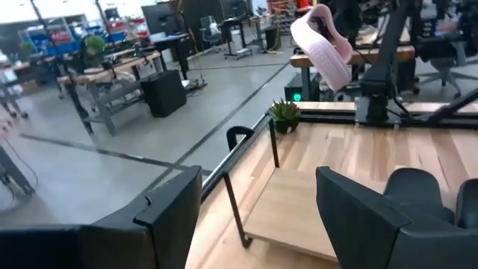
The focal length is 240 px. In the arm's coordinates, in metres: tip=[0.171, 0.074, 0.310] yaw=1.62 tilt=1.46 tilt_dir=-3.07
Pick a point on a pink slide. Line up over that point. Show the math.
Pink slide: at (329, 58)
Where the gripper would land: below the picture
Offset right in the picture ≈ 0.101 m
Offset up in the picture ≈ 0.219 m
Picture right, in the arm's axes = (cos(yaw), sin(yaw)) = (cos(1.62), sin(1.62)) = (-0.049, 0.999)
Picture up, in the arm's axes = (-sin(yaw), cos(yaw)) = (-0.999, -0.049)
Move = offset right * picture right + offset up * picture up = 0.101 * (-0.049, 0.999) + 0.219 * (-0.999, -0.049) = (-0.224, 0.090) m
Target = tip + move = (0.171, 0.074) + (-0.224, 0.090) = (-0.053, 0.164) m
Distance to move = sqrt((-0.224)^2 + 0.090^2) = 0.241 m
Lined up to begin with (within 0.02 m)? 0.241 >= 0.02, so no
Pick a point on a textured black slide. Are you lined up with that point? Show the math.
Textured black slide: at (465, 199)
Where the gripper would land: below the picture
Offset right in the picture ≈ 0.305 m
Offset up in the picture ≈ 0.208 m
Picture right, in the arm's axes = (cos(yaw), sin(yaw)) = (cos(1.62), sin(1.62)) = (-0.049, 0.999)
Picture up, in the arm's axes = (-sin(yaw), cos(yaw)) = (-0.999, -0.049)
Move = offset right * picture right + offset up * picture up = 0.305 * (-0.049, 0.999) + 0.208 * (-0.999, -0.049) = (-0.223, 0.295) m
Target = tip + move = (0.171, 0.074) + (-0.223, 0.295) = (-0.052, 0.369) m
Distance to move = sqrt((-0.223)^2 + 0.295^2) = 0.370 m
Lined up (within 0.02 m)? 0.370 >= 0.02, so no
